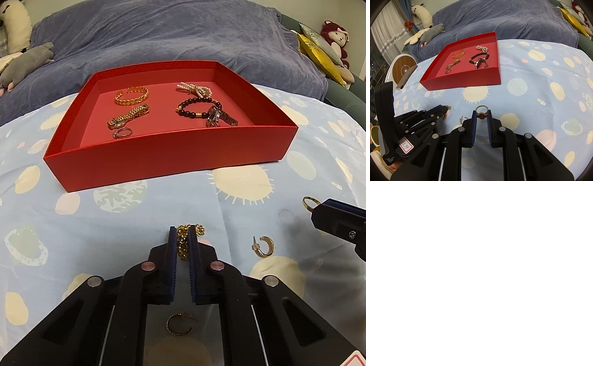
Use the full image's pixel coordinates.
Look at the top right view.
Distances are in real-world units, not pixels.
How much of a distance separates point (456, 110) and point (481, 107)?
5.8 centimetres

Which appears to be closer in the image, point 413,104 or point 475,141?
point 475,141

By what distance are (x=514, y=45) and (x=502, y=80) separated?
0.182 meters

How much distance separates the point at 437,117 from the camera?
147 mm

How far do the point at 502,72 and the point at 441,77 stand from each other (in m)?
0.150

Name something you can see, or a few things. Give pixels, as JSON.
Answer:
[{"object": "gold ring", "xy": [481, 113]}]

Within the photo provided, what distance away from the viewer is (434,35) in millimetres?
906

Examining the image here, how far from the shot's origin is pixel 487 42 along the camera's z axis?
32.6cm

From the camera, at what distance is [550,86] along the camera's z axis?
0.148 metres

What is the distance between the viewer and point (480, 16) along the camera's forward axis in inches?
30.86

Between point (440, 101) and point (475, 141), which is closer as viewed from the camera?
point (475, 141)

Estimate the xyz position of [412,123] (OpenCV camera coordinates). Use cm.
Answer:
(-14.0, 6.8, 12.2)

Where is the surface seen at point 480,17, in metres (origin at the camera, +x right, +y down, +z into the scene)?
(-0.014, -0.920, 0.788)

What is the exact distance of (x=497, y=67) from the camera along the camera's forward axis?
0.151 m

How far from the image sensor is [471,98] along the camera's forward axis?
189 mm

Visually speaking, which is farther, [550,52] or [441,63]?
[441,63]

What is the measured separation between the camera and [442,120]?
173 millimetres

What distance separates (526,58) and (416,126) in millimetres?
313
